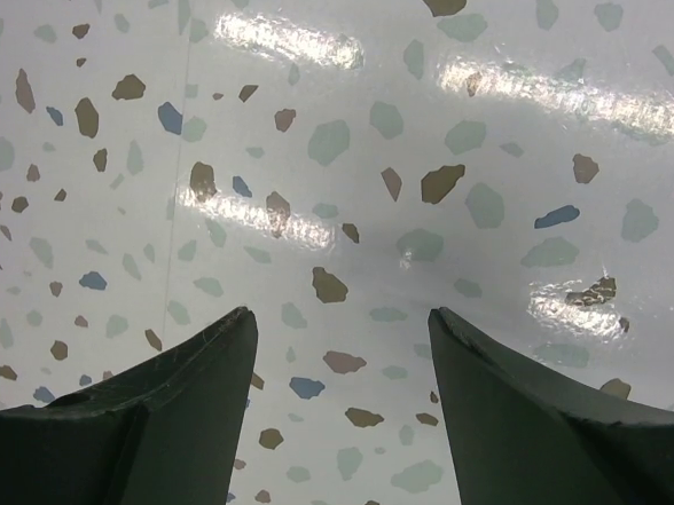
Could you estimate how far pixel (394, 266) is from the camera? Report lengths in centimetres. A rough figure will do.
20 cm

What's the distance to pixel (8, 301) from the camera position? Report lengths in centimetres. A rough figure will do.
28 cm

Say whether pixel (467, 89) sits closer to the lens than pixel (418, 495) does. Yes or no?
Yes

